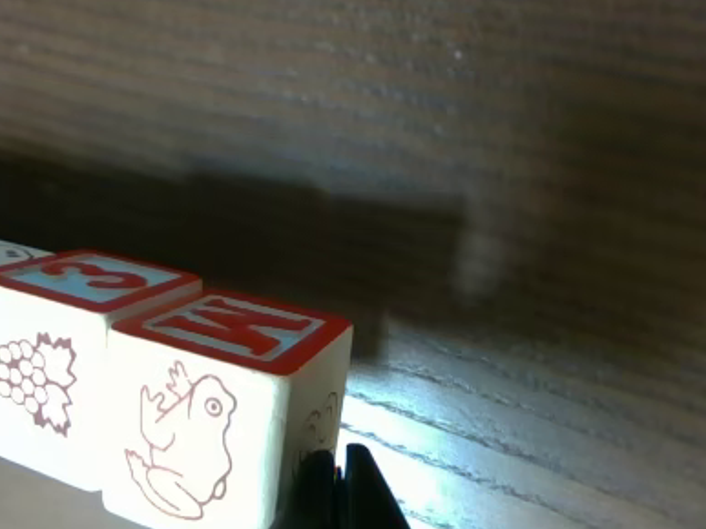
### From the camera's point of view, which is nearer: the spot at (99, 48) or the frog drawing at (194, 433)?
The frog drawing at (194, 433).

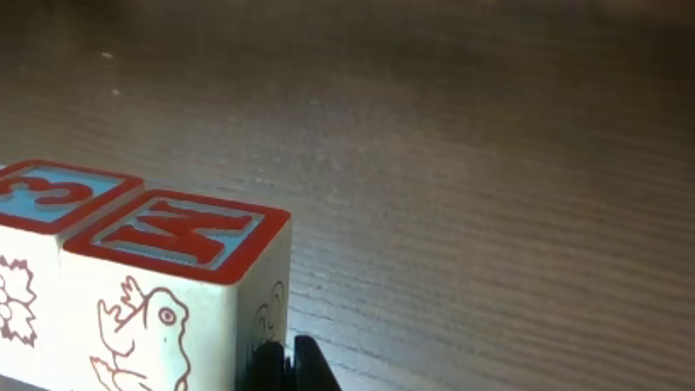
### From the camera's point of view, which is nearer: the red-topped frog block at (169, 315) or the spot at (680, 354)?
The red-topped frog block at (169, 315).

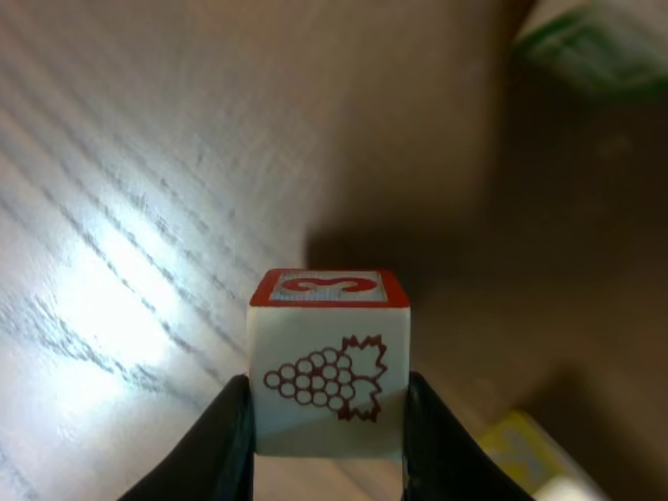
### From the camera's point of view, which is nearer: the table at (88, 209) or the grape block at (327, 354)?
The grape block.

